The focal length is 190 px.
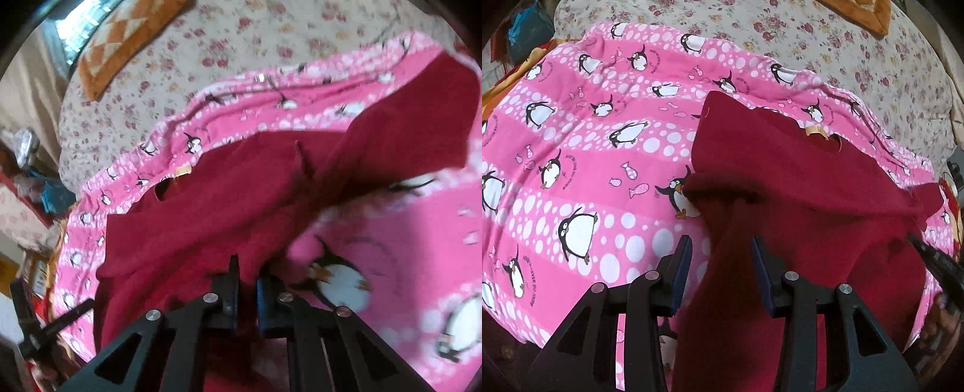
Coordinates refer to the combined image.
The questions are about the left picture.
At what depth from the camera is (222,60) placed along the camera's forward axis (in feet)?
0.850

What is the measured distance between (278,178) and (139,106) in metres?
0.400

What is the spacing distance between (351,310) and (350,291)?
0.126 feet

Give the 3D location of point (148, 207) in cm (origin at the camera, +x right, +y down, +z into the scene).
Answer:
(-16.7, -1.1, 30.0)

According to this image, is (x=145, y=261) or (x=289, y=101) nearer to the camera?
(x=145, y=261)

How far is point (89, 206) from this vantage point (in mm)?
485

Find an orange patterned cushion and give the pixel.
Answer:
(121, 45)

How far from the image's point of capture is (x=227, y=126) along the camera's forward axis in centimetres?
29.5

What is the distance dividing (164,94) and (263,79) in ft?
0.728

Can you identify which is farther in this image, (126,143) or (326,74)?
(126,143)

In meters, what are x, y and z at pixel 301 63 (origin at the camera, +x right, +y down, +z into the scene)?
(0.097, -0.251, 0.225)

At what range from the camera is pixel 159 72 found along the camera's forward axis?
0.289m

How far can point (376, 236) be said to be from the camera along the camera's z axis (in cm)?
10.5

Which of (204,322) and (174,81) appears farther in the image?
(174,81)

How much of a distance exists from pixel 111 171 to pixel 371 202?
0.566 meters

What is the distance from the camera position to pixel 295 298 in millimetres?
79

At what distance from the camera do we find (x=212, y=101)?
283mm

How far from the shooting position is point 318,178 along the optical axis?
13.3cm
